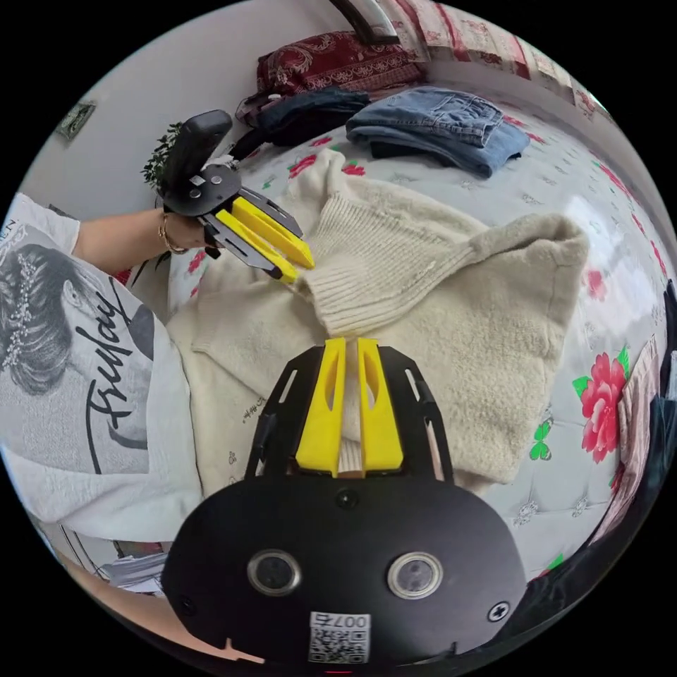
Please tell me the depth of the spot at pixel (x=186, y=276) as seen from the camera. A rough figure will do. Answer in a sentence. From the lens, the spot at pixel (x=186, y=276) is about 49 centimeters away.
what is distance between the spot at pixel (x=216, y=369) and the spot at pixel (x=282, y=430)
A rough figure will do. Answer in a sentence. The real-world distance between the spot at pixel (x=216, y=369) and the spot at pixel (x=282, y=430) is approximately 31 centimeters.
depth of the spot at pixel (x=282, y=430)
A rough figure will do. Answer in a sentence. The estimated depth of the spot at pixel (x=282, y=430) from the camera is 7 centimeters.
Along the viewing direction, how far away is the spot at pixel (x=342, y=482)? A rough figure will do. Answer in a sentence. The camera's distance to the spot at pixel (x=342, y=482) comes out to 5 centimeters.
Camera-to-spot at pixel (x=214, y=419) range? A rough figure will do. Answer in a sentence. The z-distance from the camera to the spot at pixel (x=214, y=419) is 29 centimeters.
